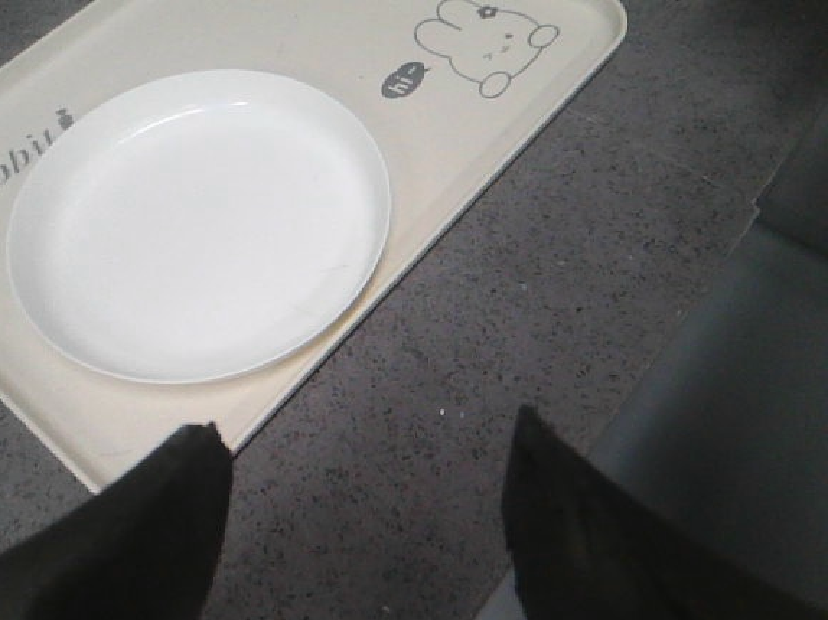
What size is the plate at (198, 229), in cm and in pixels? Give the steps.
Physical span ≈ 18.2 cm
Edges: (8, 242), (389, 210)
Apparent span = √((389 - 8)² + (242 - 210)²) = 382 px
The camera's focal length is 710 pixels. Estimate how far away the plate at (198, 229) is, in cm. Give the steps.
Distance from the camera = focal length × physical span / apparent span = 710 × 18.2 / 382 = 33.8 cm
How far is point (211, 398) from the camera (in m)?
0.314
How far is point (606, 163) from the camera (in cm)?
36.0
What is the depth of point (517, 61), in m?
0.397
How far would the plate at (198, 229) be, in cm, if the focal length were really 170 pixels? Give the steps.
Distance from the camera = focal length × physical span / apparent span = 170 × 18.2 / 382 = 8.1 cm
